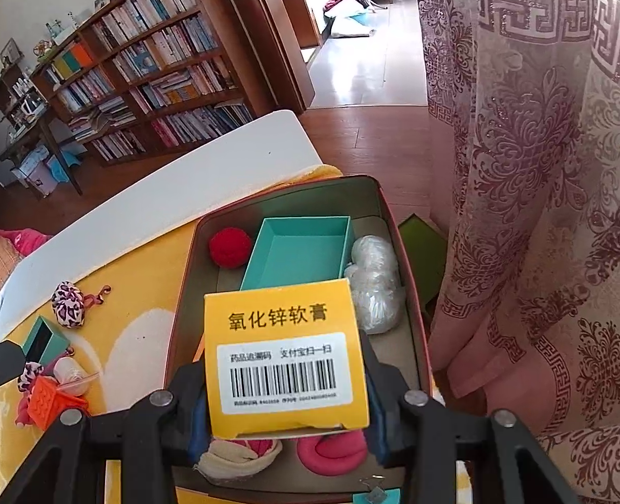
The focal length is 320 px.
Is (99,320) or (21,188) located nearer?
(99,320)

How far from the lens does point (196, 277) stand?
0.27 metres

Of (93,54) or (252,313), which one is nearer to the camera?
(252,313)

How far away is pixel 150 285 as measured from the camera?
0.34 metres

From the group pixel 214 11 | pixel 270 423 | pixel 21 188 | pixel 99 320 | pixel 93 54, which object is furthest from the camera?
pixel 21 188

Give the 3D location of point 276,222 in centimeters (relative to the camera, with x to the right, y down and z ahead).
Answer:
(-3.2, -2.8, 30.0)

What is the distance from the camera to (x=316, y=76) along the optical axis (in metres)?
2.03

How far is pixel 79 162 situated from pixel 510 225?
136.51 inches

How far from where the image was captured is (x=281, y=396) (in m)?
0.08

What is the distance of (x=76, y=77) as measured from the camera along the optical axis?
1.40 m

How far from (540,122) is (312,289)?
0.652ft

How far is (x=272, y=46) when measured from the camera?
1.34 metres

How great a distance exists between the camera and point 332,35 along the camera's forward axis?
2428 millimetres

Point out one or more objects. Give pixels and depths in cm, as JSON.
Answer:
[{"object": "tin", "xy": [186, 287], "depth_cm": 24.9}, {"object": "yellow box", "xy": [287, 359], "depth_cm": 8.0}]

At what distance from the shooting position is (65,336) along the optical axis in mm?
328

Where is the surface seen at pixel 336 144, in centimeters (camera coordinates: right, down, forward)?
(13.5, -53.6, 150.1)

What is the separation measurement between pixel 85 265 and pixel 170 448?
48.7 cm

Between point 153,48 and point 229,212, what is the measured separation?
1.59 meters
